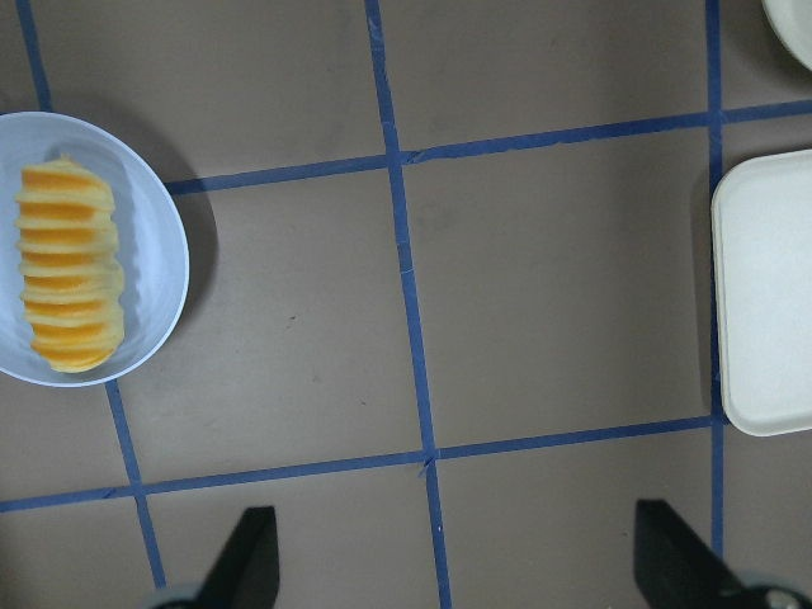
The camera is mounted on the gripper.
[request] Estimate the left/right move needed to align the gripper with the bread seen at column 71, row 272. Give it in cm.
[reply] Left: 24 cm.
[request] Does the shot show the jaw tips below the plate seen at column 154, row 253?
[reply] Yes.
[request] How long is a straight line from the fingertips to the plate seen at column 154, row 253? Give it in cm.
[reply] 36 cm.
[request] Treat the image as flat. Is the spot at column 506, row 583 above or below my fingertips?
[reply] Below.
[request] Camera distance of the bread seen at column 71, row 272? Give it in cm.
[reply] 41 cm.
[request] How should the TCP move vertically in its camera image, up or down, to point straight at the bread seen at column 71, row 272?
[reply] Up.
